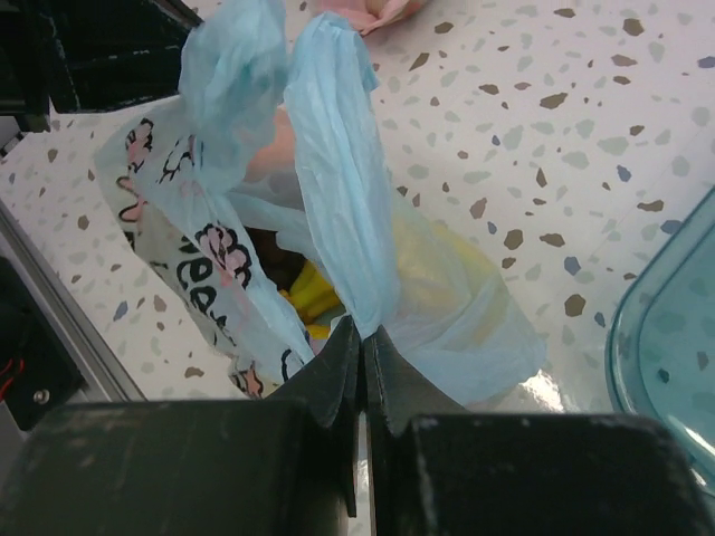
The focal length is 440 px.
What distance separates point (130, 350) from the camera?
417 mm

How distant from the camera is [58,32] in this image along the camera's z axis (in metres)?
0.17

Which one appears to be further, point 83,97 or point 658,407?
point 658,407

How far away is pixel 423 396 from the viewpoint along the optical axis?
8.1cm

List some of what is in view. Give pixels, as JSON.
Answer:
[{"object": "fruit", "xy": [307, 305]}]

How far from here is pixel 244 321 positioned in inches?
7.20

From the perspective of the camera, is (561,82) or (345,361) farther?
(561,82)

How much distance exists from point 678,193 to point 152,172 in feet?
1.24

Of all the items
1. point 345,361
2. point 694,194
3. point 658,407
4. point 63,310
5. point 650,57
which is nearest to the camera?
point 345,361

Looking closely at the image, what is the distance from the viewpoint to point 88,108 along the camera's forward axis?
194 millimetres

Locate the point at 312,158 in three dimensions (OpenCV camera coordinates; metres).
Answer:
(-0.015, -0.032, 0.121)

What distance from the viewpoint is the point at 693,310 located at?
0.32 m

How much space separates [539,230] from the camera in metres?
0.36

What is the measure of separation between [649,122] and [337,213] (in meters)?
0.37

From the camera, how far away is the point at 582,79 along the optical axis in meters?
0.39

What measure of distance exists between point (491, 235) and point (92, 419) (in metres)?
0.36

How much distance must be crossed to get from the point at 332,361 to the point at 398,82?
15.69 inches

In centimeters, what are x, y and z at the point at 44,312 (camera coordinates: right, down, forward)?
(-33.6, 3.9, 45.2)
